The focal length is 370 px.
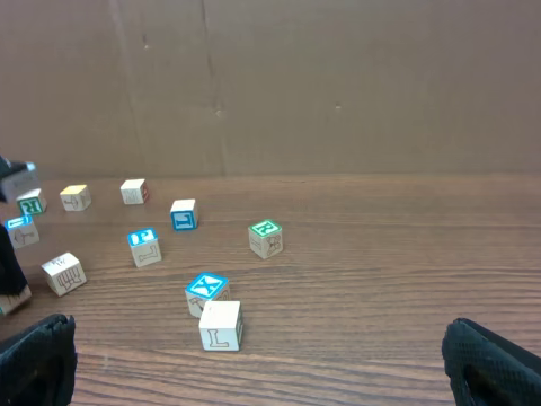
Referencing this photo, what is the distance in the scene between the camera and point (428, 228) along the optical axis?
454 mm

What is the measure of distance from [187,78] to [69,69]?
0.20 m

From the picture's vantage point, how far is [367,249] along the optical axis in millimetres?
421

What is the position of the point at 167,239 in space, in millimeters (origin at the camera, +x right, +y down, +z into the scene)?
(-132, 47, 470)

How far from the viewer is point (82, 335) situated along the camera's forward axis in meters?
0.33

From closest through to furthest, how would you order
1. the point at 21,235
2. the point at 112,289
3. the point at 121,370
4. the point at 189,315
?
the point at 121,370 → the point at 189,315 → the point at 112,289 → the point at 21,235

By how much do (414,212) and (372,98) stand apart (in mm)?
190

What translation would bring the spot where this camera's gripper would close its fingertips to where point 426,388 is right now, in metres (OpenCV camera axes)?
(0.114, 0.101, 0.170)

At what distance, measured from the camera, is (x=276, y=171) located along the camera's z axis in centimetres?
63.2

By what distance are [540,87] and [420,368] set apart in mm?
471

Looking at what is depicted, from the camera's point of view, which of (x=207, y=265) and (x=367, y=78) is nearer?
(x=207, y=265)

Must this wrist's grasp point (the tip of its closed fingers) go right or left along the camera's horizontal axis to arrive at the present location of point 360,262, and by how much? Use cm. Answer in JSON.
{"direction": "right", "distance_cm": 9.9}

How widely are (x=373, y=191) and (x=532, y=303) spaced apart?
0.856ft

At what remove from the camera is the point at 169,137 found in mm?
628

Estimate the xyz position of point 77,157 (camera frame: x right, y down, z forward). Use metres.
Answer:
(-0.359, -0.085, 0.676)

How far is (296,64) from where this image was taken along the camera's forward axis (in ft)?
1.80

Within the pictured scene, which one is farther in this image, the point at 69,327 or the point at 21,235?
the point at 21,235

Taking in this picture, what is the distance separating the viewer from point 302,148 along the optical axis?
608 mm

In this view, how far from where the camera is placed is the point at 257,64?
0.56 m

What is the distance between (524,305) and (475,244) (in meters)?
0.10

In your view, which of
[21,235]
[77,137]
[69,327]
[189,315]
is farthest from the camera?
[77,137]

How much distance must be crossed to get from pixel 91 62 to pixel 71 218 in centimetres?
25.5

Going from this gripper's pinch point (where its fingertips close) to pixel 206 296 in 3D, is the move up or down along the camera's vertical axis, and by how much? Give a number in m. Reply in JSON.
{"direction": "down", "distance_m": 0.048}

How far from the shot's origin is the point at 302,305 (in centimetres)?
35.0

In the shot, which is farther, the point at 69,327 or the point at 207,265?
the point at 207,265

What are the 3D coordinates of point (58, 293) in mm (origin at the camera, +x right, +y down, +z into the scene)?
(-223, 95, 381)

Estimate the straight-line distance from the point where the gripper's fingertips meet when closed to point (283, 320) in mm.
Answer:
250
